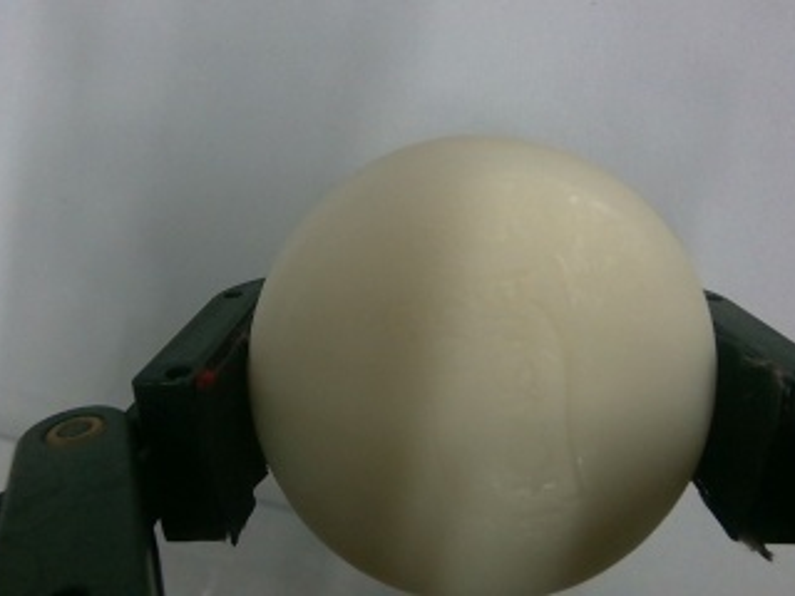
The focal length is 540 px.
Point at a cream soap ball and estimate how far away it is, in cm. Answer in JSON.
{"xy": [483, 341], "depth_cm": 6.8}
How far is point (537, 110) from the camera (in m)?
0.109
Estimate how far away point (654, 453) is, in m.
0.073
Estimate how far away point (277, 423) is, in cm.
7.7
